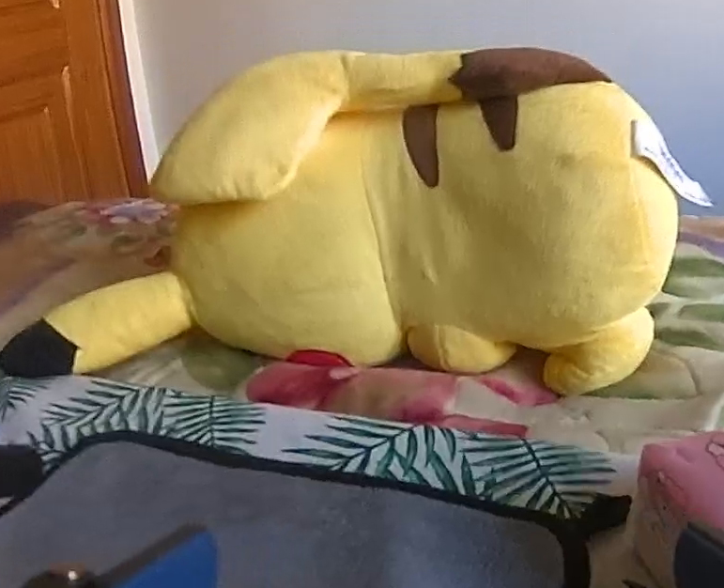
> What depth does the camera see the surface at (178, 139) at? In meters, please. Tell me briefly.
About 0.49 m.
> I'm trying to figure out if the surface at (584, 400) or the surface at (3, 583) is closer to the camera. Which? Answer in a sentence.
It looks like the surface at (3, 583) is nearer.
> How far is the surface at (196, 65) from me, looking through this camera? In meters, please. Answer in a sentence.
The surface at (196, 65) sits about 1.73 m away.
> Report the point-to-point distance between the surface at (569, 134) and the surface at (3, 583). In meters, please. Tell me briefly.
Best guess: 0.40 m.
> The surface at (569, 134) closer than 0.53 m to the lens? Reply YES or NO.
YES.
